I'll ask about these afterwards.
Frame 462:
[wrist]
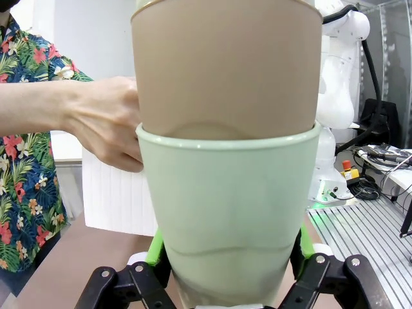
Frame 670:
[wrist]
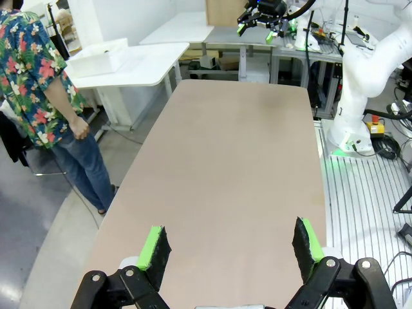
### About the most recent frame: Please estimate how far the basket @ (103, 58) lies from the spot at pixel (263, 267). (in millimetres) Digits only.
1367

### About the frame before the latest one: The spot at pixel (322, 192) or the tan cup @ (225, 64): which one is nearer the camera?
tan cup @ (225, 64)

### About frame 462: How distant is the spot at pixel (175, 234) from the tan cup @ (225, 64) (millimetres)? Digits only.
67

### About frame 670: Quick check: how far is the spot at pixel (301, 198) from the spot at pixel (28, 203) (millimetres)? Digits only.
2309

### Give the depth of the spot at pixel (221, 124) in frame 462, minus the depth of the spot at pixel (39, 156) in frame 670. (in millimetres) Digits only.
-2124

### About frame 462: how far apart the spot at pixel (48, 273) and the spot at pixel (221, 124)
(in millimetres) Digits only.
498

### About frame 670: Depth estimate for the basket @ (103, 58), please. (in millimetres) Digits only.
1231

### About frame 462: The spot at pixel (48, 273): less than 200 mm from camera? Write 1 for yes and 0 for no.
0

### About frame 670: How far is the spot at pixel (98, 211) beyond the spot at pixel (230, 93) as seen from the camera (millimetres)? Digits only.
666

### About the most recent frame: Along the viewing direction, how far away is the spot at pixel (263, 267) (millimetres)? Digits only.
487

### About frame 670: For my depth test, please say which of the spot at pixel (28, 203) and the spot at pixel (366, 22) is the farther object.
spot at pixel (366, 22)

